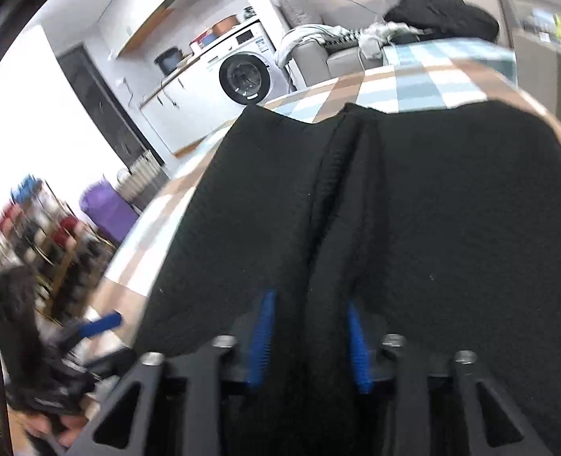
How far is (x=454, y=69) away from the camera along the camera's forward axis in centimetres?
29.2

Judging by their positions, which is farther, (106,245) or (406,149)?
(106,245)

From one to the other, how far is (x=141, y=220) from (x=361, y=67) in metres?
1.556

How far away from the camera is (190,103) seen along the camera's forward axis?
7.267ft

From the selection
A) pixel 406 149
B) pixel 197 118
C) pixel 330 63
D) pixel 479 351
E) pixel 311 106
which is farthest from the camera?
pixel 197 118

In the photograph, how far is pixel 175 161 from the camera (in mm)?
2595

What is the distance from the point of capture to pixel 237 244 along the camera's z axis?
182 millimetres

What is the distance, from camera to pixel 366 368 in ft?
0.207

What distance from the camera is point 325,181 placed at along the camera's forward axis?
0.181 m

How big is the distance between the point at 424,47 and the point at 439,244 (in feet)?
4.320

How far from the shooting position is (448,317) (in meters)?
0.094

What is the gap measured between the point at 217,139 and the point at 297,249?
1.628 feet

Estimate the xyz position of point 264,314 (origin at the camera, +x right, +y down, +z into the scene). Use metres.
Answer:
(-0.007, 0.037, 0.098)

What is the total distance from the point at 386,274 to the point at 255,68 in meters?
2.138

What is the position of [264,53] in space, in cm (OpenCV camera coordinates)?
(-17.3, -143.3, 161.3)

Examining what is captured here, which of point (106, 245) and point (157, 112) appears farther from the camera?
point (157, 112)

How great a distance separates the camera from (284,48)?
135.1cm

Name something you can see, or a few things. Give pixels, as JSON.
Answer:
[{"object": "shelf rack", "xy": [37, 231]}]
